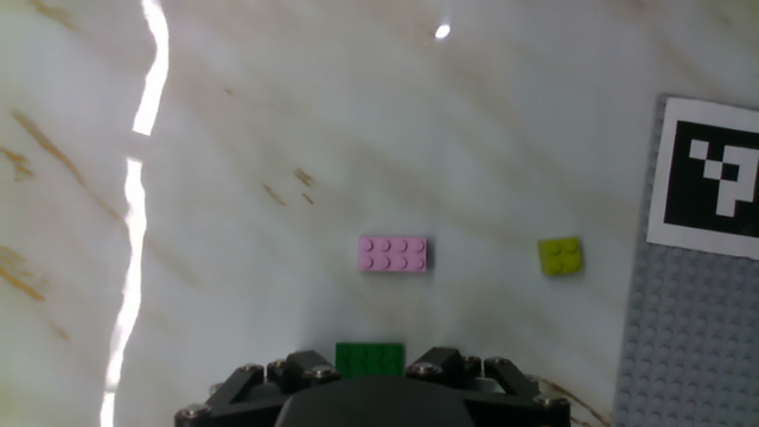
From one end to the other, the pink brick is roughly three centimetres.
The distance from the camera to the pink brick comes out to twenty-five centimetres.
